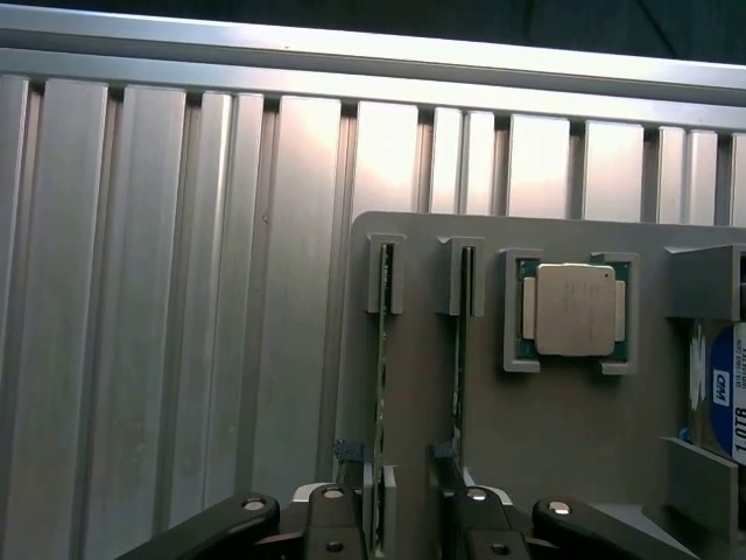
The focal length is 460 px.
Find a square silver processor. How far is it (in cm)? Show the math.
Position in the image: (576, 294)
Edge pixels: (575, 264), (575, 356)
Span in the image = 356 − 264 = 92 px
Actual span ≈ 4.3 cm
Distance from the camera = focal length × actual span / span in the image = 460 × 4.3 / 92 = 21.5 cm
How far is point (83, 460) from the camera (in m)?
0.22
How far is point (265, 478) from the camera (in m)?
0.23
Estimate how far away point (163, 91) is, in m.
0.23
